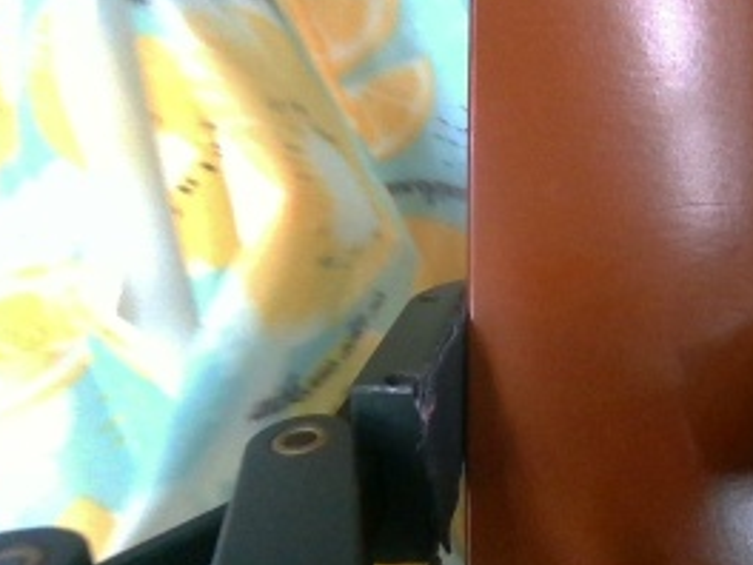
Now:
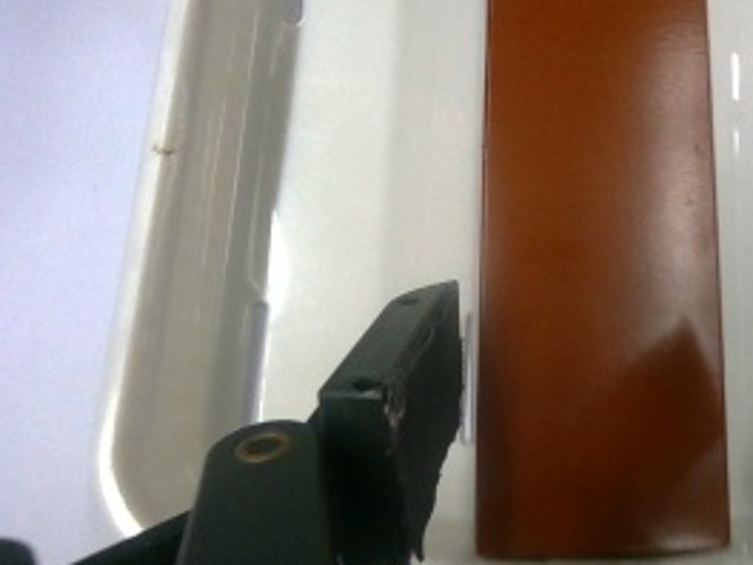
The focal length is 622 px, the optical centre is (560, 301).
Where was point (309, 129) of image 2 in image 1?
out of view
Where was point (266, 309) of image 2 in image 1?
out of view
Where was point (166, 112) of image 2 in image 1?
out of view
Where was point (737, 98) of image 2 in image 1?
out of view
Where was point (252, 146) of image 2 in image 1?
out of view
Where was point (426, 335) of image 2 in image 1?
on the gripper
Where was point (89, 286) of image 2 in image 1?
out of view
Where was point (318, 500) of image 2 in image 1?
on the gripper
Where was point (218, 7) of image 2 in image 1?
out of view
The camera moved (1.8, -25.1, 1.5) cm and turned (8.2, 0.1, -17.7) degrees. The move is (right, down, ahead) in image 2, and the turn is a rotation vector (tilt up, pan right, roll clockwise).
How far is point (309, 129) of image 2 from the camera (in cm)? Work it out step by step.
Same point in image 1: out of view, so can't triangulate
Estimated depth ~ 17.2 cm
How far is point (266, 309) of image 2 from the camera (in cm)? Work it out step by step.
Same point in image 1: out of view, so can't triangulate
Estimated depth ~ 16.2 cm
